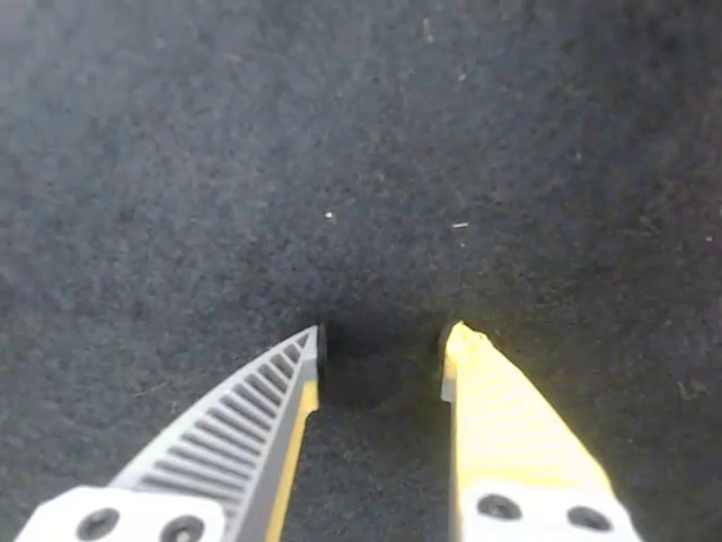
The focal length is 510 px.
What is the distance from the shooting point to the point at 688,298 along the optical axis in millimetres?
114

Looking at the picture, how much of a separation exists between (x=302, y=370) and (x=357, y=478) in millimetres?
47

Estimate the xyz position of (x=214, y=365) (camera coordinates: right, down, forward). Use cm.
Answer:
(-3.2, 2.4, 12.4)

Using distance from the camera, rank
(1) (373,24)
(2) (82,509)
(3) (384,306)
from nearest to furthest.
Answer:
(2) (82,509) → (1) (373,24) → (3) (384,306)

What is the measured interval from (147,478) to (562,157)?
0.309ft

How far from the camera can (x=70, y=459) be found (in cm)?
13.6

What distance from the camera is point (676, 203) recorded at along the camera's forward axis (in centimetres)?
10.5

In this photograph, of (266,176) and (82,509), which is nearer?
(82,509)

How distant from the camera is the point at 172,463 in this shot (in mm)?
83

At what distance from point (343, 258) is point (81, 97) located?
0.202 feet

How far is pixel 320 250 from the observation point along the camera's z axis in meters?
0.113

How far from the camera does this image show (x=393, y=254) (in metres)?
0.112

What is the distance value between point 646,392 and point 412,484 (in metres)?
0.063

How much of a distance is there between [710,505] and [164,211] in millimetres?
159

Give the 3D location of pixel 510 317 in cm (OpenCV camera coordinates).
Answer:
(3.7, 1.2, 11.7)

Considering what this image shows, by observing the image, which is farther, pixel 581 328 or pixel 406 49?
pixel 581 328

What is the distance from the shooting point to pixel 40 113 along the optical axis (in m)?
0.104

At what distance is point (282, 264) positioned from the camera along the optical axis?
115 mm

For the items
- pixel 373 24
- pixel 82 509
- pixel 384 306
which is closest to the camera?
pixel 82 509

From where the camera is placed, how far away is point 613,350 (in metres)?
0.119

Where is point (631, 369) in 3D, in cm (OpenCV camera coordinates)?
(6.6, 2.5, 12.1)

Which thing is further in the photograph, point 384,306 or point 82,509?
point 384,306

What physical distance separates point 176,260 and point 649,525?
14.3cm
